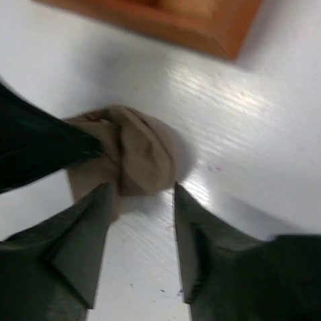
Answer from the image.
Question: What's the distance between the gripper's fingertips and the orange tray at (x=199, y=28) in mm?
Answer: 94 mm

